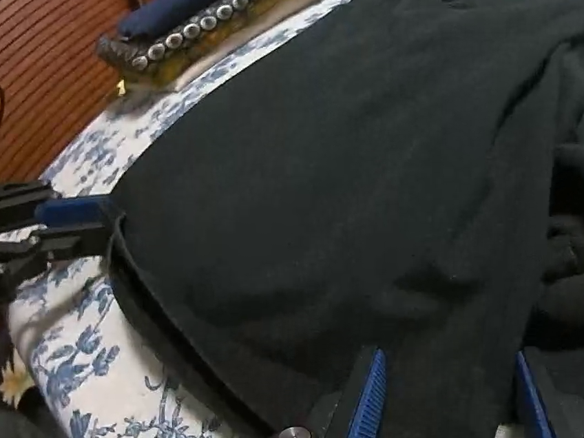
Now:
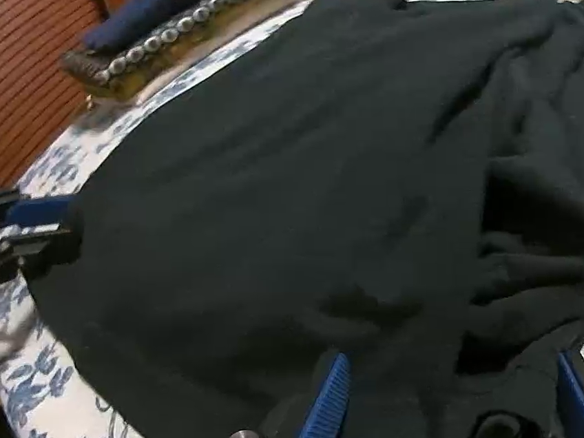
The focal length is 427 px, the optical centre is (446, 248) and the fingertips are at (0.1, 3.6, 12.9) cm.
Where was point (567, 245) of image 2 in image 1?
out of view
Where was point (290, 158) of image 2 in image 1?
[348, 143]
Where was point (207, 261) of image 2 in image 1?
[267, 241]
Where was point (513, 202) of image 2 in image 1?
[577, 188]
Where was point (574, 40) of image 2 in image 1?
out of view
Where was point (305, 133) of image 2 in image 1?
[361, 119]
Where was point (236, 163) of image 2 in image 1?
[291, 147]
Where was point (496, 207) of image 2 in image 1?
[560, 192]
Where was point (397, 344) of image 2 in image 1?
[464, 320]
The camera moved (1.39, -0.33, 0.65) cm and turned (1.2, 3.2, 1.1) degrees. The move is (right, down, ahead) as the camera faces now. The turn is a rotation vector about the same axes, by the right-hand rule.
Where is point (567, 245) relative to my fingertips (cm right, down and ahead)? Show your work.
In image 1: out of view, so can't triangulate
Depth by eye ≈ 13.5 cm
Right of the camera = (x − centre x) × depth ÷ focal length = (567 − 446) × 13.5 ÷ 427 = 3.8 cm
Down from the camera = (y − centre y) × depth ÷ focal length = (245 − 248) × 13.5 ÷ 427 = -0.1 cm
Offset = (right, down, depth) − fingertips = (3.8, -0.1, 13.5) − (0.1, 3.6, 12.9) = (3.7, -3.7, 0.6) cm
Between the fingers? no
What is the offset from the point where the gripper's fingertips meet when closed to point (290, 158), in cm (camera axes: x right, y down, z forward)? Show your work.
In image 1: (348, 143)
Lens distortion: too large to triangulate
Depth by eye ≈ 16.8 cm
Right of the camera ≈ -6.5 cm
Down from the camera ≈ -3.8 cm
Offset = (right, down, depth) − fingertips = (-6.5, -3.8, 16.8) − (0.1, 3.6, 12.9) = (-6.6, -7.4, 3.9) cm
Between the fingers? no
